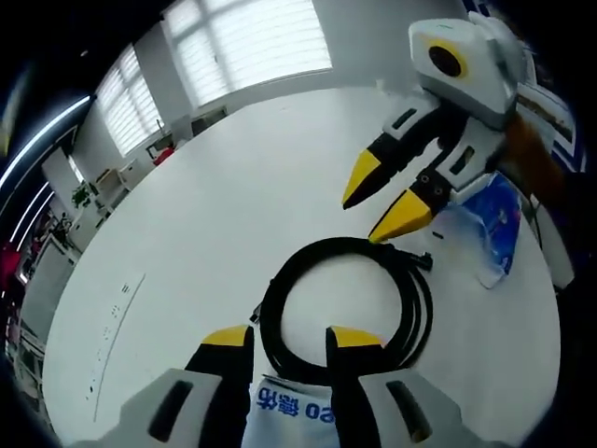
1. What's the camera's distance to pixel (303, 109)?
Depth: 26.8 inches.
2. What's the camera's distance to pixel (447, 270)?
Depth: 5.6 inches.
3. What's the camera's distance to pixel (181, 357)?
Depth: 5.6 inches.
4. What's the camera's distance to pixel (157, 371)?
Depth: 5.2 inches.
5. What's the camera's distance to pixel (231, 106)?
Depth: 73.2 inches.
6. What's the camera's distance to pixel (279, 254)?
Depth: 8.0 inches.
